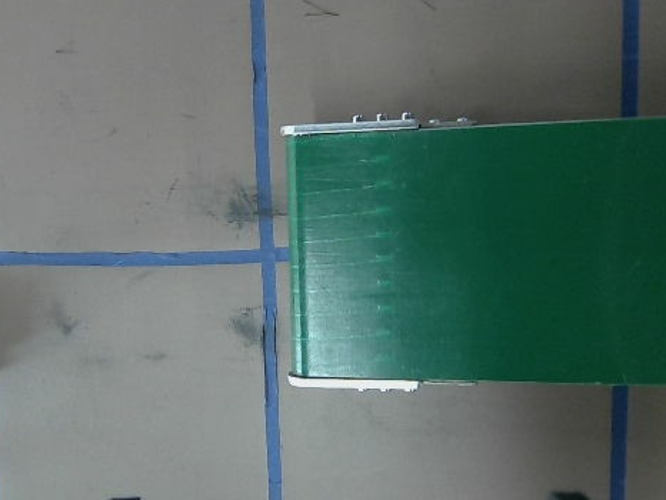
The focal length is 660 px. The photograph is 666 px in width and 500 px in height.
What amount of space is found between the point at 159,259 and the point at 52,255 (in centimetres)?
8.8

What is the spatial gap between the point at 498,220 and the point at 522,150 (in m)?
0.04

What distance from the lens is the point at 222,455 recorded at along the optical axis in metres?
0.50

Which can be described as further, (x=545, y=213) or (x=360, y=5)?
(x=360, y=5)

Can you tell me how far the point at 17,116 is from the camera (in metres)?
0.49

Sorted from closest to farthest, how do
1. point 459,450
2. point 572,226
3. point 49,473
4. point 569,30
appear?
point 572,226, point 569,30, point 459,450, point 49,473

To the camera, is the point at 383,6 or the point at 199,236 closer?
the point at 383,6

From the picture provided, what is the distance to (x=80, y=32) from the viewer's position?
0.48 meters

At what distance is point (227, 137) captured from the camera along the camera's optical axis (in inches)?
18.76

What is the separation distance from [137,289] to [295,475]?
0.605 feet

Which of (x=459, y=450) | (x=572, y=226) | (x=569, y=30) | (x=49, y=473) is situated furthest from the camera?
(x=49, y=473)

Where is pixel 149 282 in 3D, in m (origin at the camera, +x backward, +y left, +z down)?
(-0.494, 0.139, 0.024)

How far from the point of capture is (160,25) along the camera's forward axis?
475mm

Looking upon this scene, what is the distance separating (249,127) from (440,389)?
0.759 feet

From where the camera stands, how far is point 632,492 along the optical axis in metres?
0.46

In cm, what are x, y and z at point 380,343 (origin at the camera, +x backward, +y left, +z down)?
(-40.4, -2.9, 5.7)

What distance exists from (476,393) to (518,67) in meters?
0.22

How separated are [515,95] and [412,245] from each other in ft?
0.44

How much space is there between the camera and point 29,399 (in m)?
0.52

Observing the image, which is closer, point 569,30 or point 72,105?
point 569,30

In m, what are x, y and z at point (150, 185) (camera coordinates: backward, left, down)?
(-0.487, 0.136, -0.049)

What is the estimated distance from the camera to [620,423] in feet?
1.51

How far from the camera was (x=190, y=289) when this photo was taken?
490mm
